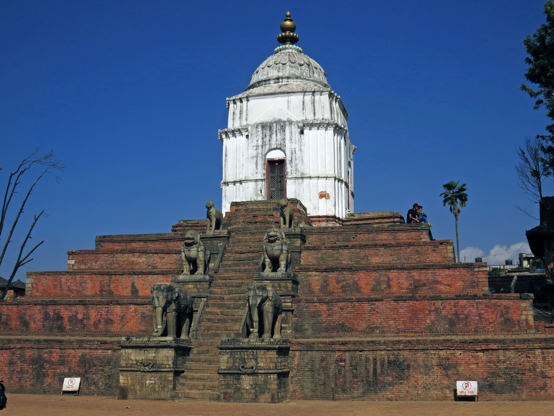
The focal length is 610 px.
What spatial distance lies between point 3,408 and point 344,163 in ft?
68.5

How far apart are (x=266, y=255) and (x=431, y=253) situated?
578 cm

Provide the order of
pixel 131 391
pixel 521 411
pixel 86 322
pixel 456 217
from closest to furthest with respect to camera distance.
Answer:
pixel 521 411, pixel 131 391, pixel 86 322, pixel 456 217

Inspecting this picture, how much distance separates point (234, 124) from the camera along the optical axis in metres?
31.4

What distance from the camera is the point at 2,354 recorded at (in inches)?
771

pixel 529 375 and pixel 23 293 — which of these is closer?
pixel 529 375

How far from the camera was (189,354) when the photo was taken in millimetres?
17766

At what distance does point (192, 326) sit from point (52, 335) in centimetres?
554

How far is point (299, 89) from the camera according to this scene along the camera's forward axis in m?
31.0

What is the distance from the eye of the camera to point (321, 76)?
33.5m

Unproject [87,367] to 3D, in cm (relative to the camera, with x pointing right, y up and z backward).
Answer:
(-589, -496, -1878)

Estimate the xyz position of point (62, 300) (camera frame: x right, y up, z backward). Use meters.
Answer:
(-7.42, -3.21, -20.94)

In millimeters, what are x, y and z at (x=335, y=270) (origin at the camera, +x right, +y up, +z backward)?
(1967, -2069, -20203)

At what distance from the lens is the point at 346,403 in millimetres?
16172

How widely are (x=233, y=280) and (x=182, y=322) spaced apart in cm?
271

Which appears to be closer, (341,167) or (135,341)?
(135,341)

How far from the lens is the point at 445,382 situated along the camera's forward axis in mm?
16797

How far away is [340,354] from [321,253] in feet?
16.3

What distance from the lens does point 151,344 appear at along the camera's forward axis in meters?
17.0

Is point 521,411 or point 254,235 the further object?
point 254,235

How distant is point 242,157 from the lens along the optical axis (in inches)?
1211

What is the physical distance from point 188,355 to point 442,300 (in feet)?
25.4

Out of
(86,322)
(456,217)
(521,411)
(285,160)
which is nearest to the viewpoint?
(521,411)
